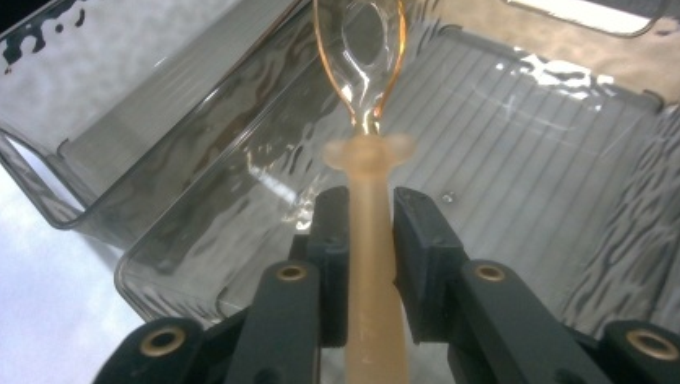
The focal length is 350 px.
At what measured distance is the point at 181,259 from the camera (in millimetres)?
155

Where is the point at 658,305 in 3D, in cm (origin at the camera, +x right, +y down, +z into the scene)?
(9.4, 3.3, 10.4)

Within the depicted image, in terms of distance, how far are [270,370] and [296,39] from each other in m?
0.17

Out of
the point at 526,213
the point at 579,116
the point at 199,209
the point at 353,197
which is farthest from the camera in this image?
the point at 579,116

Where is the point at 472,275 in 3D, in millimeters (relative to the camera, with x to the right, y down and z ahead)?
(25, 16, 68)

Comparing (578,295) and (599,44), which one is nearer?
(578,295)

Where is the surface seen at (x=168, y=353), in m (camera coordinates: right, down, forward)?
(-0.026, 0.025, 0.054)

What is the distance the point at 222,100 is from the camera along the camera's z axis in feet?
0.55

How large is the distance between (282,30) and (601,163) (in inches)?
7.52

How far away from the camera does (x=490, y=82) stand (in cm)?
23.7

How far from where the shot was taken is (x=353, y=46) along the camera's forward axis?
91 mm

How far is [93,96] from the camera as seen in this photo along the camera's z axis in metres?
0.27

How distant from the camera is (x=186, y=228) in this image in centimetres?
14.9

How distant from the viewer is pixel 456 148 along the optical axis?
21.8 cm

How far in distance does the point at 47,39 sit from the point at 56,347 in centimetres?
19.1

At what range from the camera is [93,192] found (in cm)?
24.0

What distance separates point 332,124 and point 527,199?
118 millimetres

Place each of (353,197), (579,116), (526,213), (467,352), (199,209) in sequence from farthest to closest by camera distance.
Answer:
(579,116) > (526,213) > (199,209) > (353,197) > (467,352)

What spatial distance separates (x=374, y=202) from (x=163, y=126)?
227 mm

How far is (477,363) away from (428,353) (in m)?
0.12

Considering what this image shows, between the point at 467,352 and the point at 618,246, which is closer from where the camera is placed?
the point at 467,352

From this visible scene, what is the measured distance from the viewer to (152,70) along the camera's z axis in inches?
11.31

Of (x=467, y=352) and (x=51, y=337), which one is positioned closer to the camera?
(x=467, y=352)
